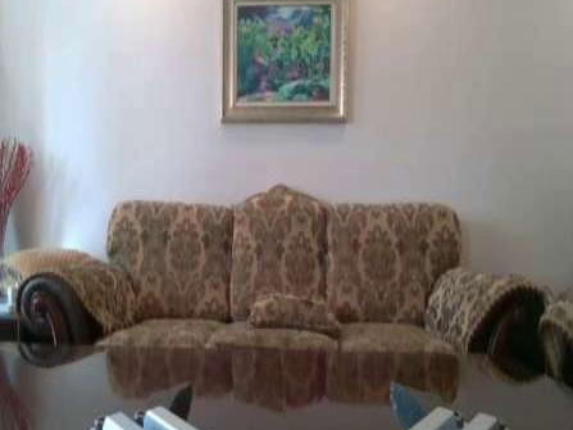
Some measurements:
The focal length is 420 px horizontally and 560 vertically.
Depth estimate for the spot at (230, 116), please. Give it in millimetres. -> Roughly 2702 millimetres.
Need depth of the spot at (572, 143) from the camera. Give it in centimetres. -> The camera is 263.1 centimetres from the spot at (572, 143).
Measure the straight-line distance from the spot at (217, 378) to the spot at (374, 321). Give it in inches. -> Around 52.8 inches.
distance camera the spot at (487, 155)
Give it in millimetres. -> It's roughly 2660 millimetres from the lens.
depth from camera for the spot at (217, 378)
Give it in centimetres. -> Around 108.8 centimetres.
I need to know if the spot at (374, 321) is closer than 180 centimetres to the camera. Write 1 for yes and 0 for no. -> 0
